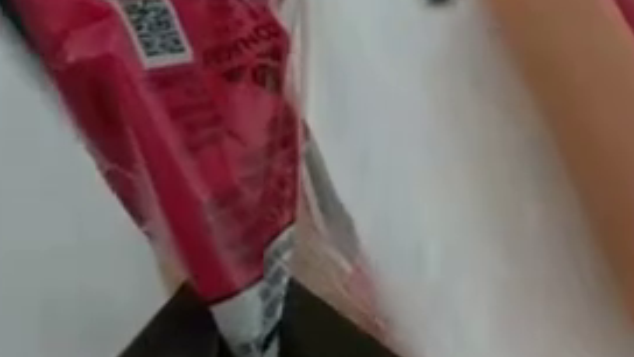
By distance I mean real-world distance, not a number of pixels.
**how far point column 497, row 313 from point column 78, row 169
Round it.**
About 0.14 m

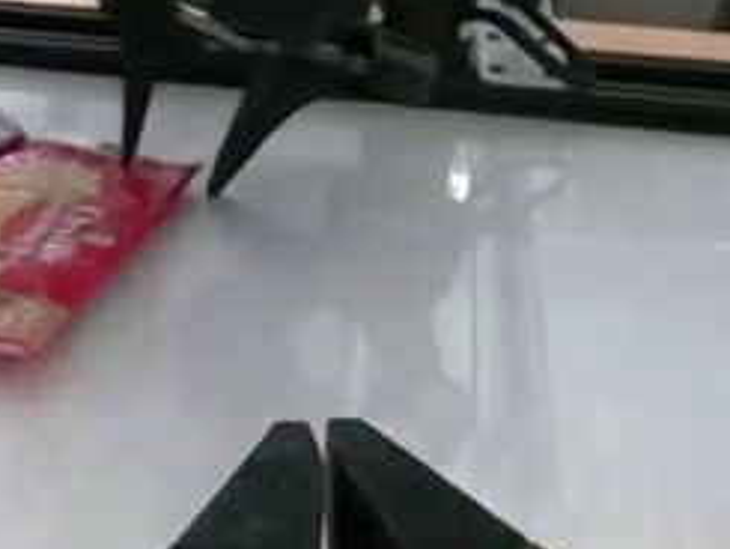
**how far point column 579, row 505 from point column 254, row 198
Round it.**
About 0.21 m

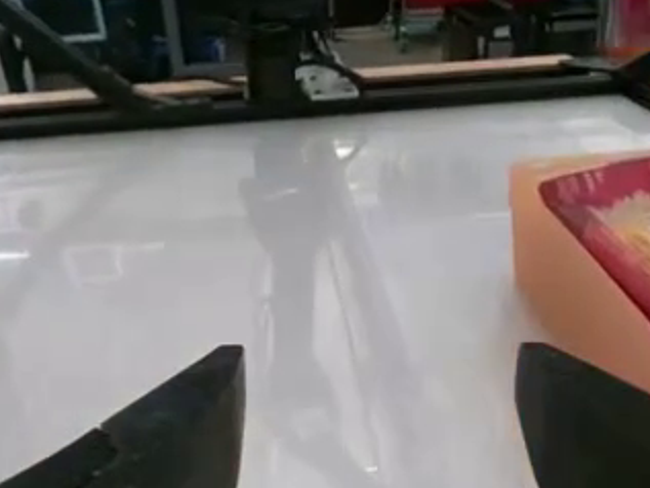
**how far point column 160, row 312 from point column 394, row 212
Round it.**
About 0.19 m

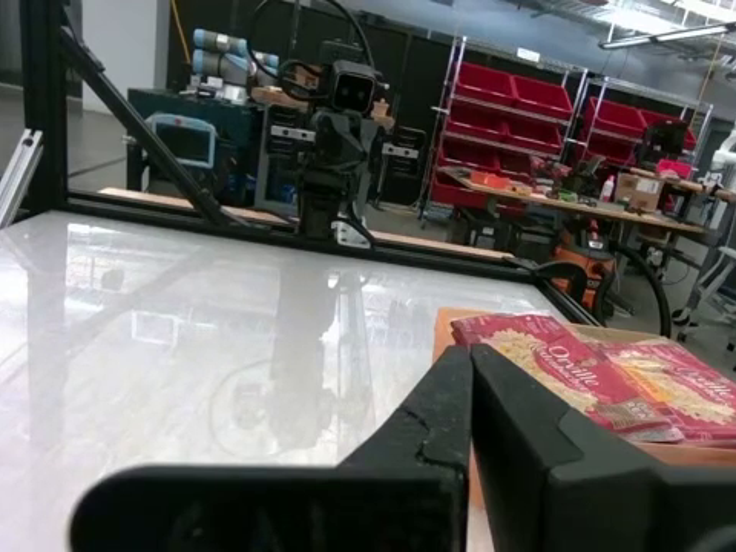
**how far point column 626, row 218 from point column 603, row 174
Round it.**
About 0.66 m

